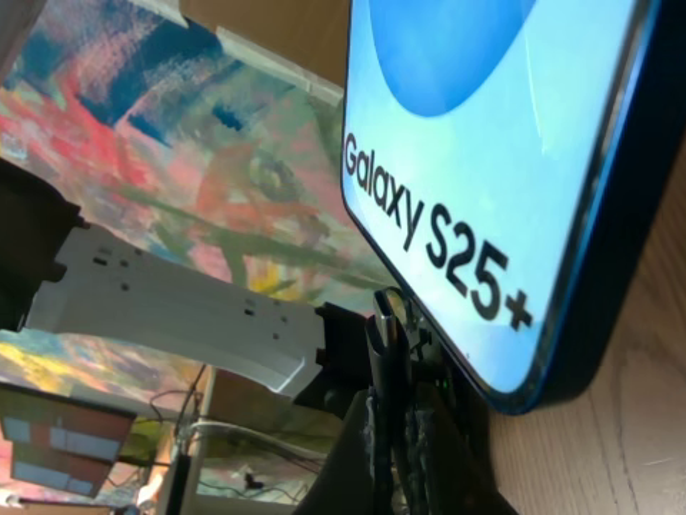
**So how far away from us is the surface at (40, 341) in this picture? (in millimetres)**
1508 millimetres

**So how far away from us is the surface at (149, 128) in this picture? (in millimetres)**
912 millimetres

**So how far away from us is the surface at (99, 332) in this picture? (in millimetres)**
314 millimetres

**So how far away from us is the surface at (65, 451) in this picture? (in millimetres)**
1688 millimetres

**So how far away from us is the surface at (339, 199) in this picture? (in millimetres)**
1032 millimetres

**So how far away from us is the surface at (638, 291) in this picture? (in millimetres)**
316 millimetres

